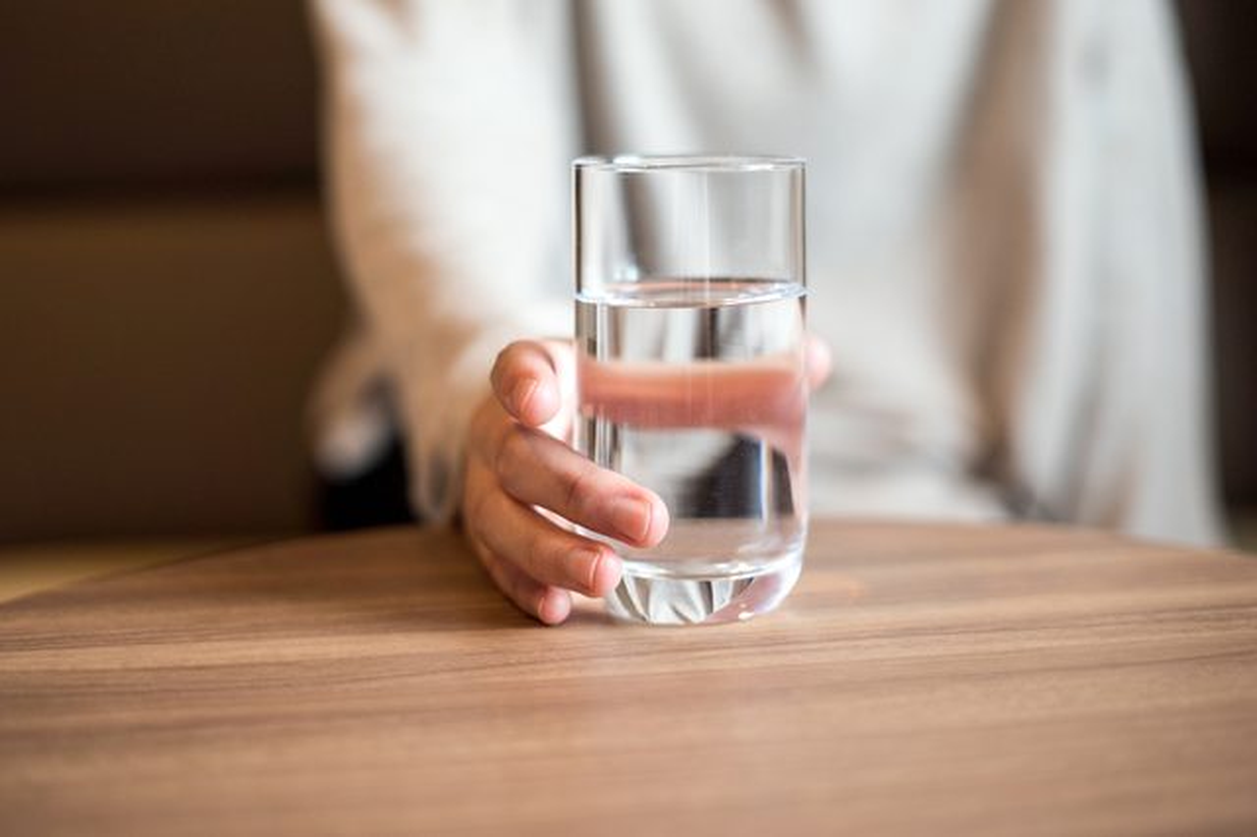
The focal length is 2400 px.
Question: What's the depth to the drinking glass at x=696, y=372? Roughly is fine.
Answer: about 26 in

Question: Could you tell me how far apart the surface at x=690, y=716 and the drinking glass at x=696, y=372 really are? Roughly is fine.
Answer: about 4 in

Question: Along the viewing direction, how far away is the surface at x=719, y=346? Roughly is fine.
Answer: about 26 in

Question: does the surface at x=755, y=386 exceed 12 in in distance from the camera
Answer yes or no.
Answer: yes

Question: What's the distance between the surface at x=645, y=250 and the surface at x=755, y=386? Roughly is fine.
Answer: about 2 in

